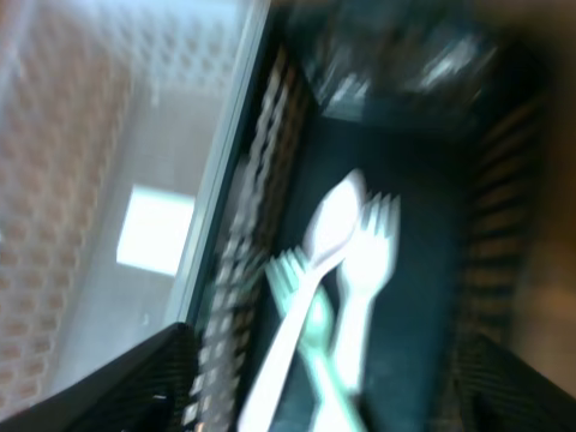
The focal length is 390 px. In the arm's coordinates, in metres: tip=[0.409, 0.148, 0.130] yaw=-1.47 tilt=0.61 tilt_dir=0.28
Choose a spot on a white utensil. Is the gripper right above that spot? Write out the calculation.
White utensil: pixel (366, 269)
Where the gripper would land: (353, 315)
Offset right in the image ≈ 0.008 m
Offset up in the image ≈ 0.026 m
Image right, in the arm's axes = (cos(yaw), sin(yaw)) = (cos(-1.47), sin(-1.47)) = (0.101, -0.995)
Image up, in the arm's axes = (-sin(yaw), cos(yaw)) = (0.995, 0.101)
Move = offset right × image right + offset up × image up = 0.008 × (0.101, -0.995) + 0.026 × (0.995, 0.101) = (0.027, -0.005) m
New position = tip + move = (0.409, 0.148) + (0.027, -0.005) = (0.436, 0.143) m
Length of the move = √(0.027² + (-0.005)²) = 0.027 m
Lined up (within 0.02 m)? 0.027 ≥ 0.02, so no
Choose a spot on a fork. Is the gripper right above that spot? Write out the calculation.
Fork: pixel (286, 268)
Where the gripper would land: (353, 315)
Offset right in the image ≈ -0.040 m
Offset up in the image ≈ 0.026 m
Image right, in the arm's axes = (cos(yaw), sin(yaw)) = (cos(-1.47), sin(-1.47)) = (0.101, -0.995)
Image up, in the arm's axes = (-sin(yaw), cos(yaw)) = (0.995, 0.101)
Move = offset right × image right + offset up × image up = -0.040 × (0.101, -0.995) + 0.026 × (0.995, 0.101) = (0.022, 0.042) m
New position = tip + move = (0.409, 0.148) + (0.022, 0.042) = (0.431, 0.190) m
Length of the move = √(0.022² + 0.042²) = 0.047 m
Lined up (within 0.02 m)? 0.047 ≥ 0.02, so no
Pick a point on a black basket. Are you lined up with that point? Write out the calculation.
Black basket: pixel (462, 169)
Where the gripper would land: (353, 315)
Offset right in the image ≈ 0.066 m
Offset up in the image ≈ 0.086 m
Image right, in the arm's axes = (cos(yaw), sin(yaw)) = (cos(-1.47), sin(-1.47)) = (0.101, -0.995)
Image up, in the arm's axes = (-sin(yaw), cos(yaw)) = (0.995, 0.101)
Move = offset right × image right + offset up × image up = 0.066 × (0.101, -0.995) + 0.086 × (0.995, 0.101) = (0.092, -0.057) m
New position = tip + move = (0.409, 0.148) + (0.092, -0.057) = (0.501, 0.091) m
Length of the move = √(0.092² + (-0.057)²) = 0.108 m
Lined up (within 0.02 m)? 0.108 ≥ 0.02, so no
